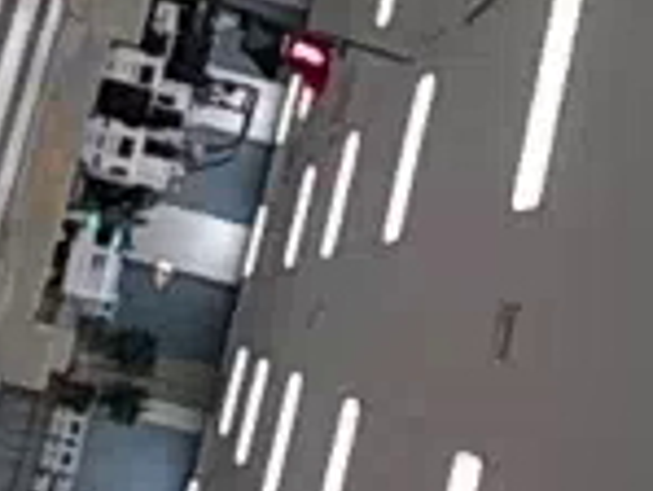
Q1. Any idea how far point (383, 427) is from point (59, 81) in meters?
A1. 3.25 metres

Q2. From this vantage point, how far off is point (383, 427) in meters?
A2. 5.85 metres

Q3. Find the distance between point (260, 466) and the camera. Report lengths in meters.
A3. 9.32 metres

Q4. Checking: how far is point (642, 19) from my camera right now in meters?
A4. 3.83 metres

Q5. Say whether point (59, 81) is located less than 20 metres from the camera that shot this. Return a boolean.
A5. true

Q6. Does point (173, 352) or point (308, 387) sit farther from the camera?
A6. point (173, 352)

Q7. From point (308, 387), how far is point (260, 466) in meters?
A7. 1.60 metres

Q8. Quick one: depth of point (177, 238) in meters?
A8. 13.31 metres

